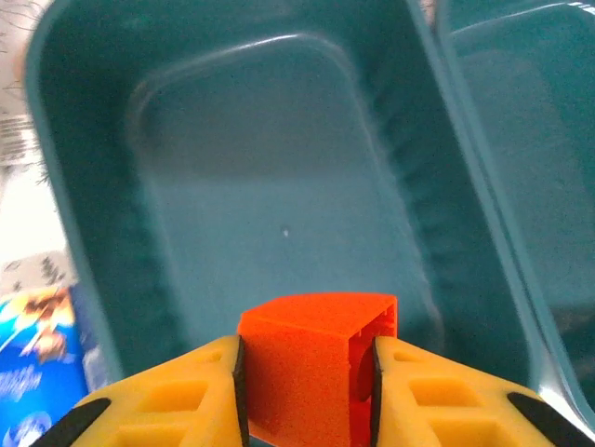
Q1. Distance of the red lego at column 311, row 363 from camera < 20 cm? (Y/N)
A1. Y

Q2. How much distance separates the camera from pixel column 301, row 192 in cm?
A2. Approximately 20.5 cm

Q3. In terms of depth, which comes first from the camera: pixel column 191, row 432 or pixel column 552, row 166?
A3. Pixel column 191, row 432

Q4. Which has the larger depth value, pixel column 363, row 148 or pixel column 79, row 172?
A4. Pixel column 363, row 148

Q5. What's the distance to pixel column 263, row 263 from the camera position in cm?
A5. Approximately 20.1 cm

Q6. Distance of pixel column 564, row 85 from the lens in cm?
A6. Approximately 22.1 cm

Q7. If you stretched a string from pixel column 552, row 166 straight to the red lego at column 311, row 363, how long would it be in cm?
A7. Approximately 21.6 cm

